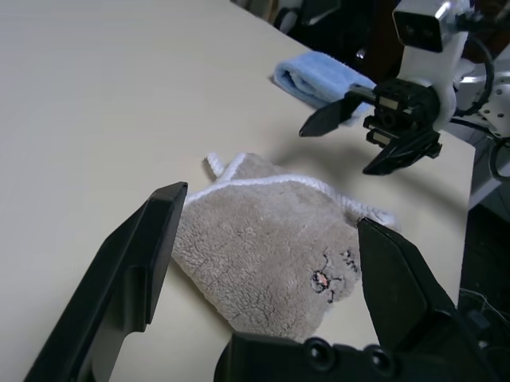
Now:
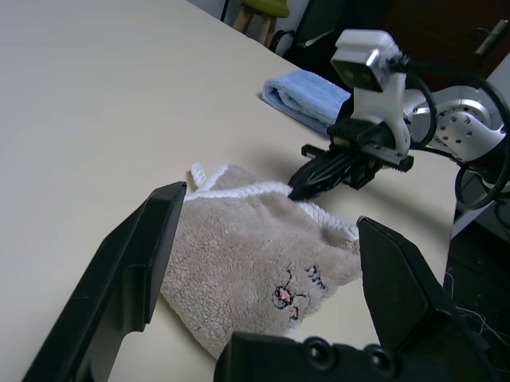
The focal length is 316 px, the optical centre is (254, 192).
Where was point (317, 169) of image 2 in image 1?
moved
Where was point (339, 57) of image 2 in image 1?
moved
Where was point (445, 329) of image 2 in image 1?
on the gripper
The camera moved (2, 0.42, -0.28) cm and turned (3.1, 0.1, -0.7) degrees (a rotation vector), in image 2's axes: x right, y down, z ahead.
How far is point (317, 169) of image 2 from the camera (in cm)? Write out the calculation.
Match in image 1: it moved, so can't triangulate
Estimated depth ≈ 29.1 cm
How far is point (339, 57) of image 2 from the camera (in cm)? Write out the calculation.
Match in image 1: it moved, so can't triangulate
Estimated depth ≈ 27.6 cm
